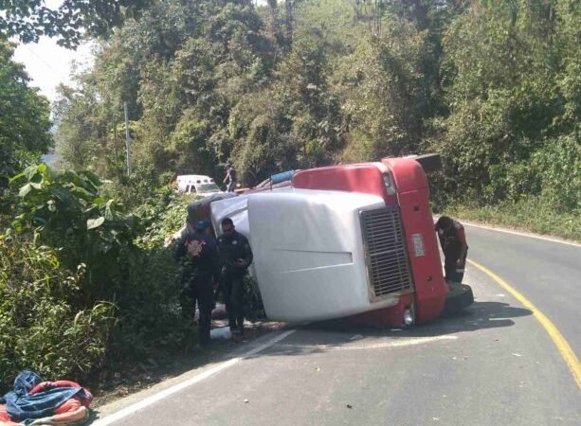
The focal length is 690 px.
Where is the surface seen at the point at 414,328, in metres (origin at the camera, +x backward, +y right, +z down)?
(-8.69, 1.57, 1.47)

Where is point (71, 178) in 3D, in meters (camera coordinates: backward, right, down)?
(-7.90, -2.52, -0.40)

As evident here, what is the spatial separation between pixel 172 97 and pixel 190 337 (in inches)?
1612

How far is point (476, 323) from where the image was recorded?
356 inches

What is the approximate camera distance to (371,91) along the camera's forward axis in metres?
32.4

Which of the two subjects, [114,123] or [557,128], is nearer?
[557,128]

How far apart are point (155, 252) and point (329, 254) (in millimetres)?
2173

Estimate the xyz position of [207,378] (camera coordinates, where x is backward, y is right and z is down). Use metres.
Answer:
(-6.83, -0.83, 1.65)

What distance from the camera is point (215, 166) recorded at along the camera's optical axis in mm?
45562

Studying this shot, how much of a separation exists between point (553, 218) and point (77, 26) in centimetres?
1592

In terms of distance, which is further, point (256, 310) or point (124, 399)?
point (256, 310)

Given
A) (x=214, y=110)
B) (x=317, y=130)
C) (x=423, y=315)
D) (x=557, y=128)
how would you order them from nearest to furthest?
(x=423, y=315)
(x=557, y=128)
(x=317, y=130)
(x=214, y=110)

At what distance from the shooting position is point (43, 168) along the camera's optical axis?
24.9 feet

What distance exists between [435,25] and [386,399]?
3176 cm

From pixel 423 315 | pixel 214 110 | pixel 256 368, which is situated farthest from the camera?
pixel 214 110

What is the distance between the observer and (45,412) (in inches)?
220

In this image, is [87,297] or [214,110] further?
[214,110]

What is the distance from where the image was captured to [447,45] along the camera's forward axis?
1220 inches

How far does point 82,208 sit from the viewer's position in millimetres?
7629

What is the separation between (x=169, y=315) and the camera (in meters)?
8.11

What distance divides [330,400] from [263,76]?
3970cm

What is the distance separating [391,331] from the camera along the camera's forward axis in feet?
28.2

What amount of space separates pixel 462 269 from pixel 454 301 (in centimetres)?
144
